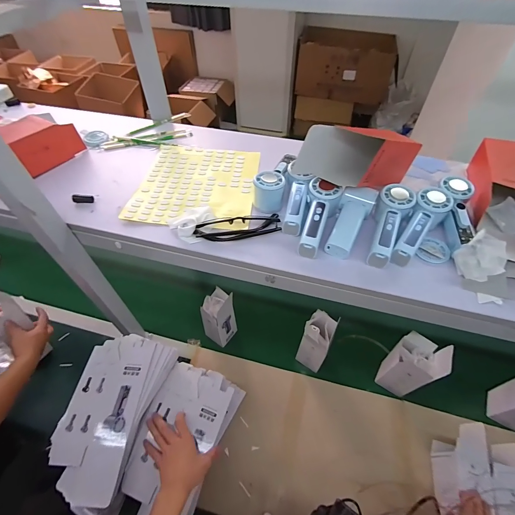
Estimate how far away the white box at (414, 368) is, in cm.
71.2
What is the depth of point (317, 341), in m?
0.729
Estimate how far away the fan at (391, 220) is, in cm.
48.7
